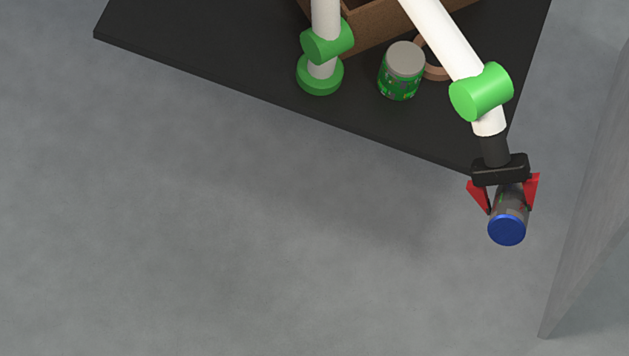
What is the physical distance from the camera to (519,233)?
2.294 metres

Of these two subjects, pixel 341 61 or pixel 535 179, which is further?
pixel 341 61

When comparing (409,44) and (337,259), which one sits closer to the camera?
(409,44)

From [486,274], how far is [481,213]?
163 mm

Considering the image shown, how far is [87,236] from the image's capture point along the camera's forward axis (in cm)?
322.3

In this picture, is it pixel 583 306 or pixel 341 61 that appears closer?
pixel 341 61

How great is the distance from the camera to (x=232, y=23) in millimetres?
2798

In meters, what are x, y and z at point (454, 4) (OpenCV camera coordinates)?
(0.296, -0.368, 2.845)

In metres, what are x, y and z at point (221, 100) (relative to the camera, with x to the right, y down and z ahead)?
(-0.238, -0.198, 3.435)

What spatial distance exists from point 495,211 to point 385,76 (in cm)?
50.0

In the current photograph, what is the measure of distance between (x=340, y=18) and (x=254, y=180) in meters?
0.841

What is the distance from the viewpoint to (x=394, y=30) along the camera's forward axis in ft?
9.189

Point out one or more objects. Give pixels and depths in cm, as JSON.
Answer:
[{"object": "jar", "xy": [401, 70], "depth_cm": 266.8}]

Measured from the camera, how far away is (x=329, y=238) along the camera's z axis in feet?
10.807

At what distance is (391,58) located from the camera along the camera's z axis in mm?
2679

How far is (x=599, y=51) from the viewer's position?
363.8 centimetres

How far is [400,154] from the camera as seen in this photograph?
3423mm

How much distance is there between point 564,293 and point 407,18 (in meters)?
0.753
